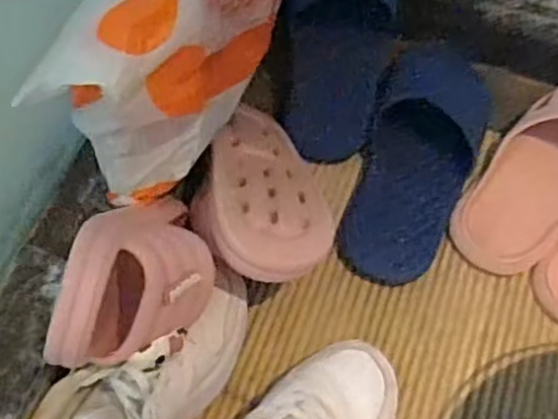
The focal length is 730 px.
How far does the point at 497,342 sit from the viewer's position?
67.8 centimetres

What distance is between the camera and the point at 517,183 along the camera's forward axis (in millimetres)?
724

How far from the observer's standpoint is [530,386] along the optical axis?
0.664 m

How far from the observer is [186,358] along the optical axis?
1.898 ft

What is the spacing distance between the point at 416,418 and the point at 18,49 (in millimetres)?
445

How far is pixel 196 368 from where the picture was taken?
0.586 m

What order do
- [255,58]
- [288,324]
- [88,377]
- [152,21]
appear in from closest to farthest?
[152,21] < [88,377] < [255,58] < [288,324]

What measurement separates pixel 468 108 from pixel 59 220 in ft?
1.378

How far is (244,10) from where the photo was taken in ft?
1.741

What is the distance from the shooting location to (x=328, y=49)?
747mm

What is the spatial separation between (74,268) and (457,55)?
470 millimetres

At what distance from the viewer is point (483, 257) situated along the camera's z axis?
0.703 meters

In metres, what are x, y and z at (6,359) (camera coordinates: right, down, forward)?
(-0.207, 0.115, 0.543)

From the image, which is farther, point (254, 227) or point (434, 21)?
point (434, 21)

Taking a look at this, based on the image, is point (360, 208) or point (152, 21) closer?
point (152, 21)

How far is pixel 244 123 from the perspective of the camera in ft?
2.334

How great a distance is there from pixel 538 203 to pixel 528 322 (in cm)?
11.2

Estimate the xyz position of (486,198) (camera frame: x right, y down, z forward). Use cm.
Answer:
(19.5, -1.1, 72.0)

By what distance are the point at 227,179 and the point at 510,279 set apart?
28.3 cm

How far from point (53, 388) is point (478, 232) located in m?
0.409

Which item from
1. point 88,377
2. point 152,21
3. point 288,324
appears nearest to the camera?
point 152,21

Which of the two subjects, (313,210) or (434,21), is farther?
(434,21)

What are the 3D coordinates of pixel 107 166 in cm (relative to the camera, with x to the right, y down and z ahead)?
(-13.7, -3.4, 57.2)
